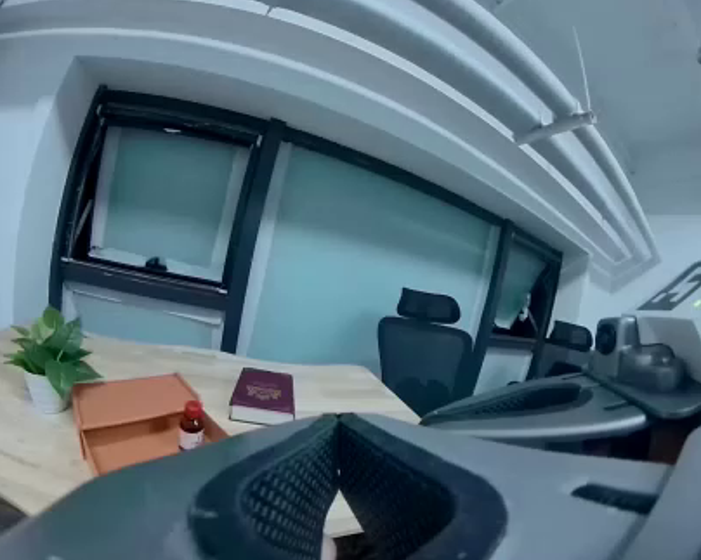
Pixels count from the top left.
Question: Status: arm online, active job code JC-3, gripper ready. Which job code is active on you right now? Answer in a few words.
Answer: JC-3

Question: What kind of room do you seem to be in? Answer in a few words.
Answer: An office-like room

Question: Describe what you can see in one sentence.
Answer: Beyond my gripper is a light wooden desk with a potted plant, an orange-brown tray, a small bottle and a dark red book, with office chairs and frosted windows behind it.

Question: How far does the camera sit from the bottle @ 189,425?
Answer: 0.385 meters

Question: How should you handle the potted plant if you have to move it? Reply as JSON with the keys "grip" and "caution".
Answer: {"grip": "hold it by the white pot", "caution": "keep it upright and avoid squeezing or pulling the leaves"}

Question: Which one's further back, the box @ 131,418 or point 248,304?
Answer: Point 248,304

